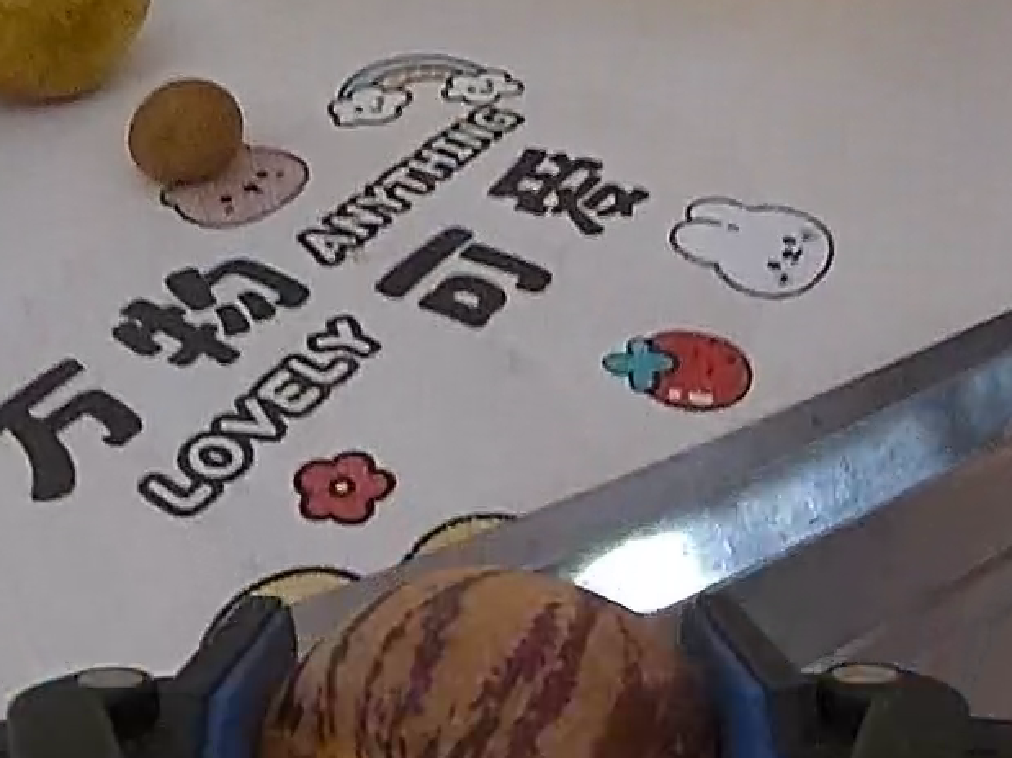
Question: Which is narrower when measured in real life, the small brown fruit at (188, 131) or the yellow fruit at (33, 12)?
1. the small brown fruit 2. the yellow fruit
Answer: 1.

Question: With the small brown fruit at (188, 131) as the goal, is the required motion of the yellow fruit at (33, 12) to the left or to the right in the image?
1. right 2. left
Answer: 1.

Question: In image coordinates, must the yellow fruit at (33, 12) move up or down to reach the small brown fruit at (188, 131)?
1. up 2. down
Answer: 2.

